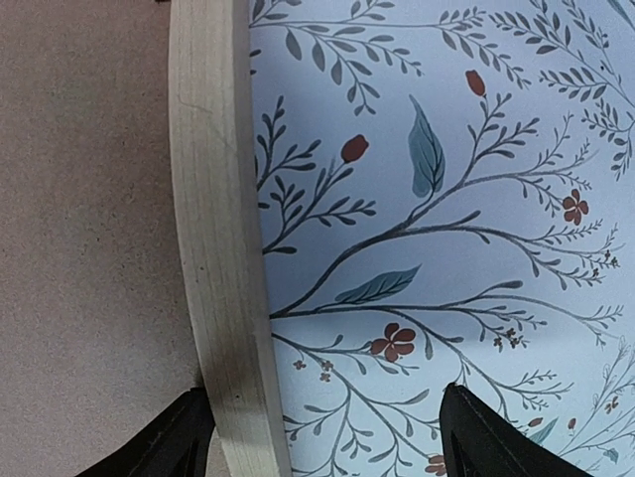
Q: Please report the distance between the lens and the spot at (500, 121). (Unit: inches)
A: 4.1
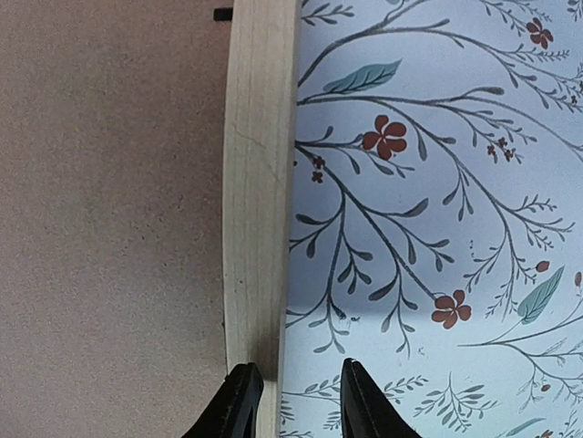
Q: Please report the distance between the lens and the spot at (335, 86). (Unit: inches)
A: 4.0
